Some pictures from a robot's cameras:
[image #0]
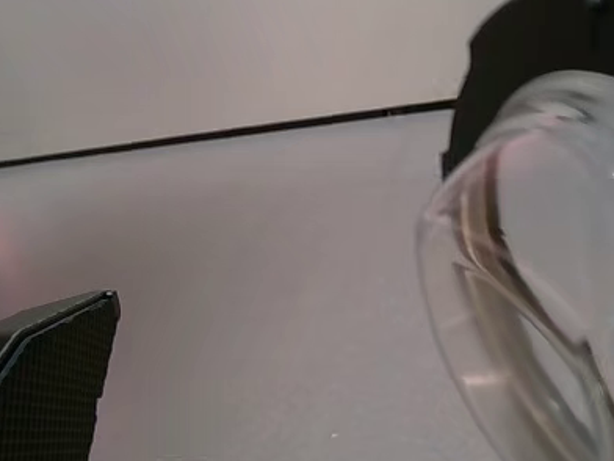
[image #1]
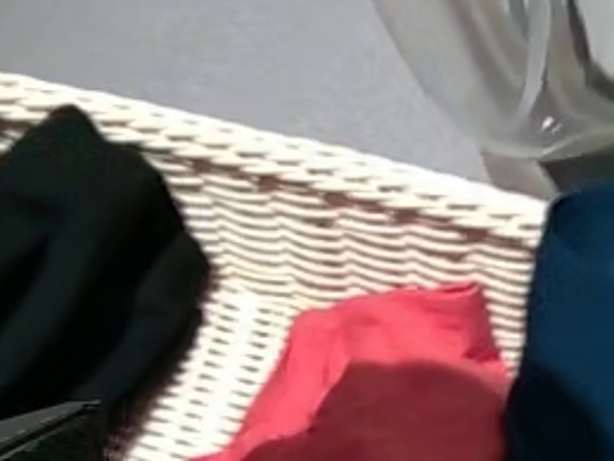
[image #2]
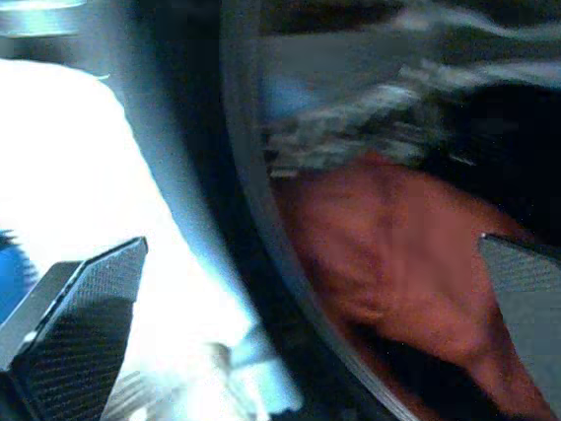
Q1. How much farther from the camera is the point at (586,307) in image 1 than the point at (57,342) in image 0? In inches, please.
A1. 5.1 inches

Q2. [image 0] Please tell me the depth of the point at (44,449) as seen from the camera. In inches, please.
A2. approximately 3.0 inches

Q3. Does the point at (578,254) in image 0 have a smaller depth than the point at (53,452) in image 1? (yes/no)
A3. no

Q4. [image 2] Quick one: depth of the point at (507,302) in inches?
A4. approximately 3.8 inches

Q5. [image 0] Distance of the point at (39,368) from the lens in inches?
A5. approximately 3.1 inches

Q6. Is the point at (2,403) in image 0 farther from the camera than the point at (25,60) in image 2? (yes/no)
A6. no

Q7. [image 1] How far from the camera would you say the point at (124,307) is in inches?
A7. approximately 11.3 inches

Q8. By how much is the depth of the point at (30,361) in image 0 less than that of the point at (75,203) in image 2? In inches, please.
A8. 4.7 inches

